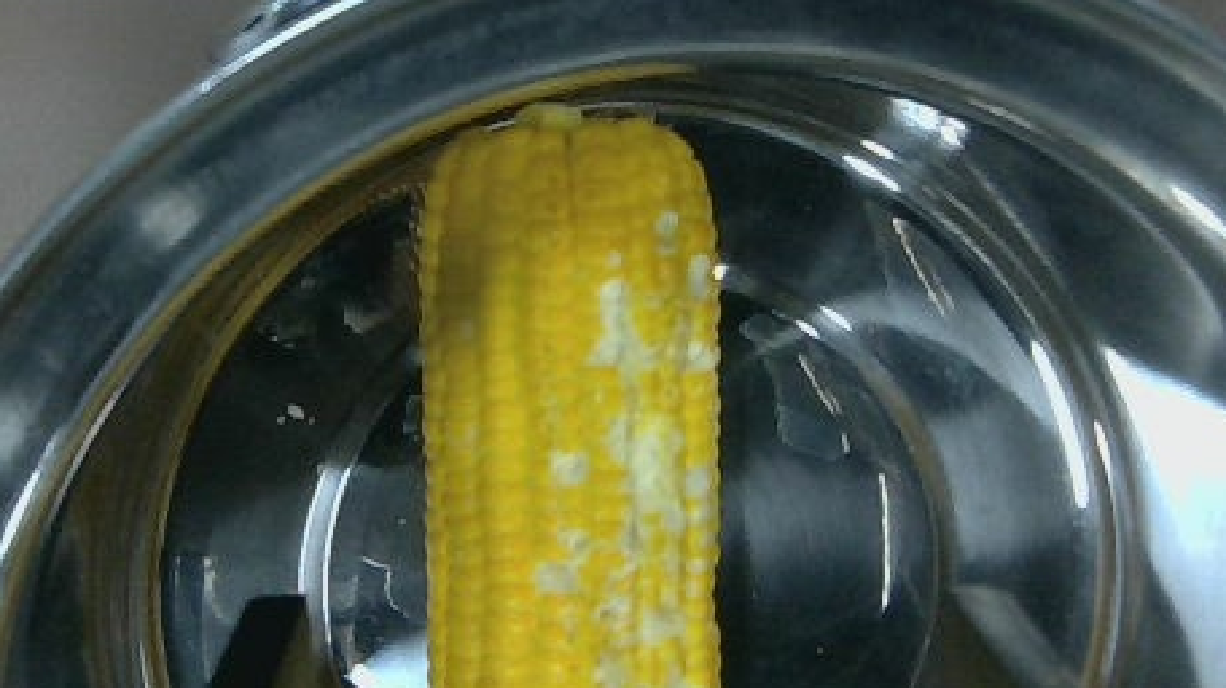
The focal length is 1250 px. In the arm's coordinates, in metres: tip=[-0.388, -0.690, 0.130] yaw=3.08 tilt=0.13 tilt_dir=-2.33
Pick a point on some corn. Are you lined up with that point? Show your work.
Corn: at (563, 235)
Spot straight below the gripper: (579, 549)
Offset right in the image ≈ -0.001 m
Offset up in the image ≈ 0.050 m
Image right, in the arm's axes = (cos(yaw), sin(yaw)) = (cos(3.08), sin(3.08)) = (-0.998, 0.062)
Image up, in the arm's axes = (-sin(yaw), cos(yaw)) = (-0.062, -0.998)
Move = offset right * image right + offset up * image up = -0.001 * (-0.998, 0.062) + 0.050 * (-0.062, -0.998) = (-0.002, -0.050) m
New position = tip + move = (-0.388, -0.690) + (-0.002, -0.050) = (-0.390, -0.740) m
Length of the move = sqrt((-0.002)^2 + (-0.050)^2) = 0.050 m
Lined up (within 0.02 m)? 0.050 >= 0.02, so no
